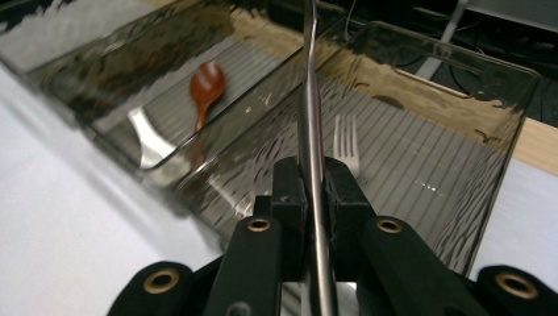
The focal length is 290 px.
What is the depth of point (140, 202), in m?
0.255
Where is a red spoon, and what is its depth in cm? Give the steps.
Position in the image: (205, 87)
Endpoints: (190, 95), (223, 95)
Span in pixels = 223 - 190 = 33 px
Actual span ≈ 3.7 cm
Distance = focal length × actual span / span in pixels = 290 × 3.7 / 33 = 32.5 cm
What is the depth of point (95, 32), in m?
0.413
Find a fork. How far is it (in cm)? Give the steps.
Position in the image: (346, 145)
Endpoints: (334, 146), (357, 144)
Span in pixels = √((357 - 334)² + (146 - 144)²) = 23 px
Actual span ≈ 2.4 cm
Distance = focal length × actual span / span in pixels = 290 × 2.4 / 23 = 30.3 cm
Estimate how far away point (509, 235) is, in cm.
22.5
